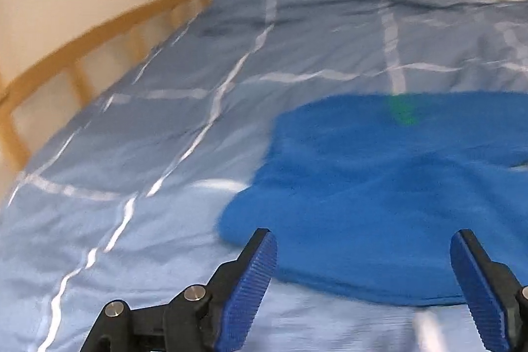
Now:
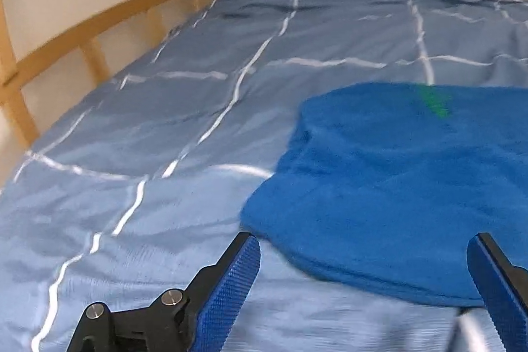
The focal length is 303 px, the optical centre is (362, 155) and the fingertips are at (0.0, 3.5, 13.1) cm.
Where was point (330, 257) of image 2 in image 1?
[296, 263]
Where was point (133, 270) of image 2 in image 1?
[126, 281]
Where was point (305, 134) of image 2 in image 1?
[279, 148]
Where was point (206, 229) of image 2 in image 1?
[190, 241]
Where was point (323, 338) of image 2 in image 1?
[291, 335]
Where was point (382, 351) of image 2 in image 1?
[343, 345]
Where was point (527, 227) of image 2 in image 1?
[484, 228]
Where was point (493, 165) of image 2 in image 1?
[454, 170]
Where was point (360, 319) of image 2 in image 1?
[322, 316]
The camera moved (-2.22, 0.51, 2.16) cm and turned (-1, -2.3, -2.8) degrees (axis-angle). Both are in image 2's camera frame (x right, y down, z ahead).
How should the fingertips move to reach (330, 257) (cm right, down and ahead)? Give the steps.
In image 1: (296, 263)
Lens distortion: too large to triangulate
Depth ≈ 20.0 cm
Right of the camera ≈ -2.3 cm
Down from the camera ≈ 7.0 cm
Offset = (right, down, depth) − fingertips = (-2.3, 7.0, 20.0) − (0.0, 3.5, 13.1) = (-2.3, 3.5, 6.9) cm
Would closing now pinch that exact spot? no
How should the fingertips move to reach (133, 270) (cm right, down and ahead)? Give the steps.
In image 1: (126, 281)
Lens distortion: too large to triangulate
Depth ≈ 16.9 cm
Right of the camera ≈ -17.5 cm
Down from the camera ≈ 8.8 cm
Offset = (right, down, depth) − fingertips = (-17.5, 8.8, 16.9) − (0.0, 3.5, 13.1) = (-17.5, 5.3, 3.8) cm
Would closing now pinch that exact spot? no
